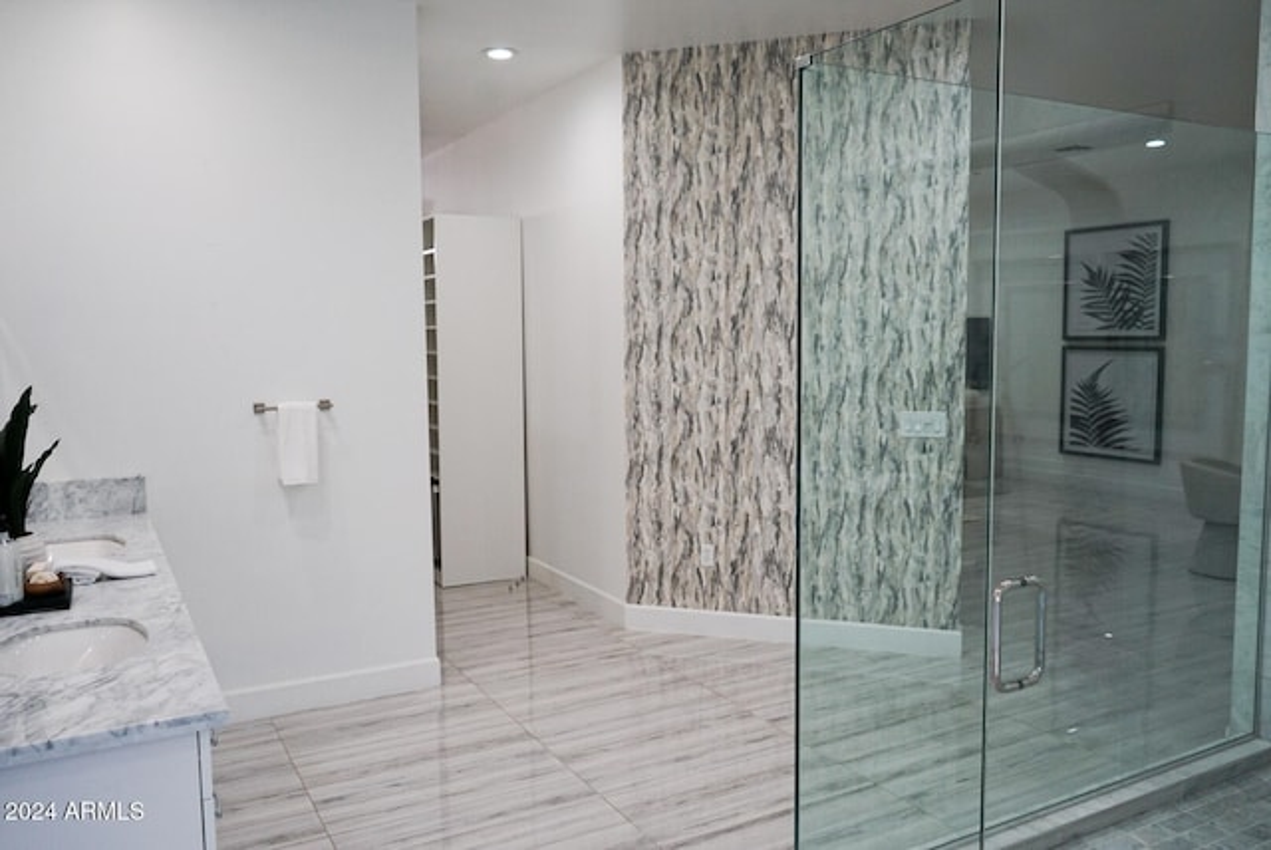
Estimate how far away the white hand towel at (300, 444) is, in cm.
369.5
